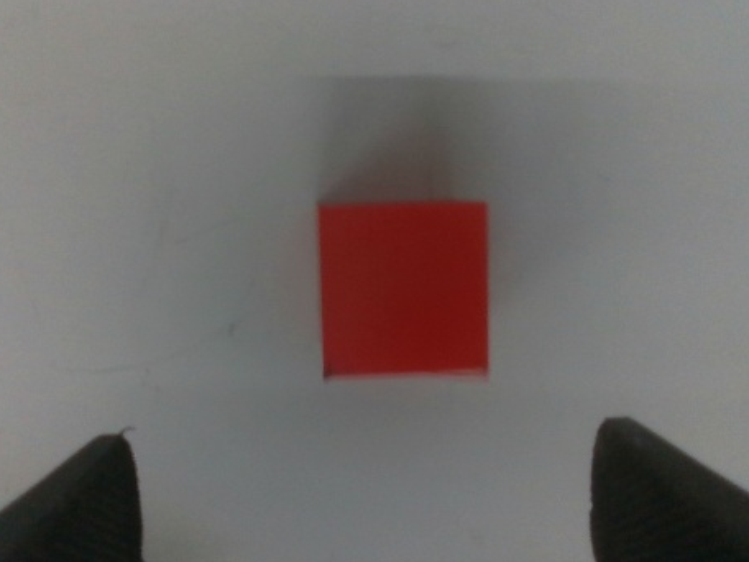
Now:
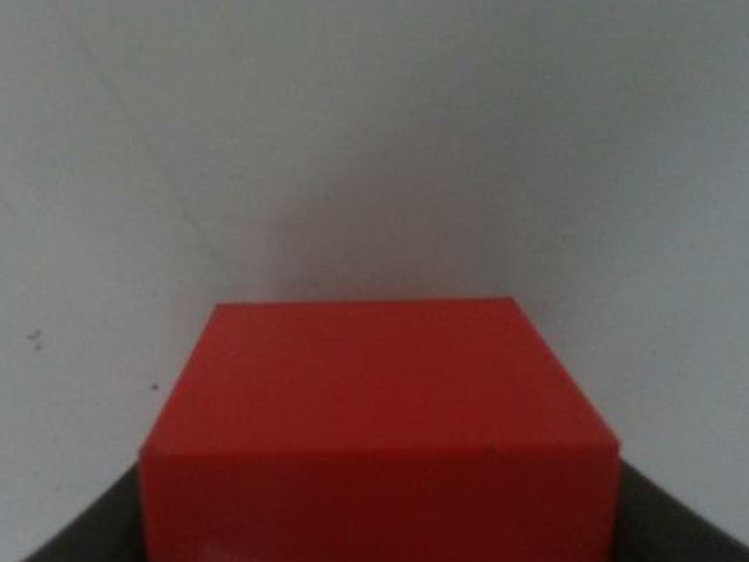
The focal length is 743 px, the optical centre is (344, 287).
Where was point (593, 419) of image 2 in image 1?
on the gripper
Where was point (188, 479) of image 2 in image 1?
on the gripper
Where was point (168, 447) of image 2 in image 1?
on the gripper
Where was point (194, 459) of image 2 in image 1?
on the gripper
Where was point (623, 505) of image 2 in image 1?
on the gripper
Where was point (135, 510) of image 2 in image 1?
on the gripper
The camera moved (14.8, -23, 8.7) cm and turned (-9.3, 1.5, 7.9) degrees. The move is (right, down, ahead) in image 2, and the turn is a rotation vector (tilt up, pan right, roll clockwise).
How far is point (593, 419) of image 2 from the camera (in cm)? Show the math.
In image 1: it moves with the camera, so can't triangulate
Depth ≈ 9.5 cm
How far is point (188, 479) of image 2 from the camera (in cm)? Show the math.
In image 1: it moves with the camera, so can't triangulate
Depth ≈ 8.2 cm
